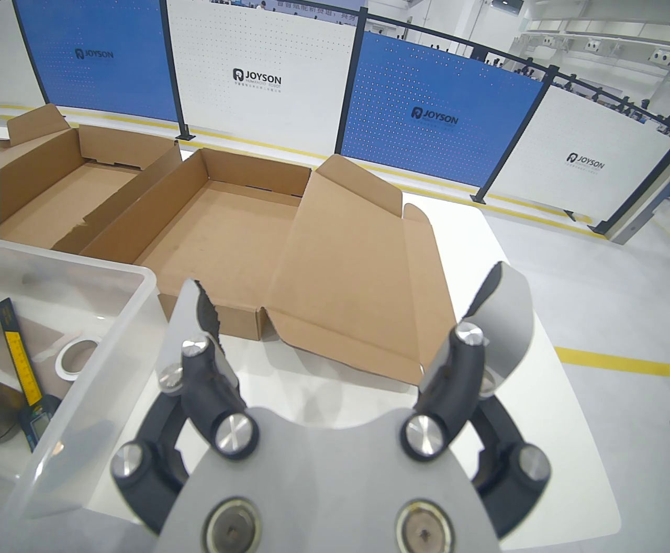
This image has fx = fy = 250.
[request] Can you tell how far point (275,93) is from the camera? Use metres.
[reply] 2.07 m
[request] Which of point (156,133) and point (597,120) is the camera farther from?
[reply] point (156,133)
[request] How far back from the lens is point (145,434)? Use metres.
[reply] 0.07 m
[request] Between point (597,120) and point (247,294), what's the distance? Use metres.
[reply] 2.94 m
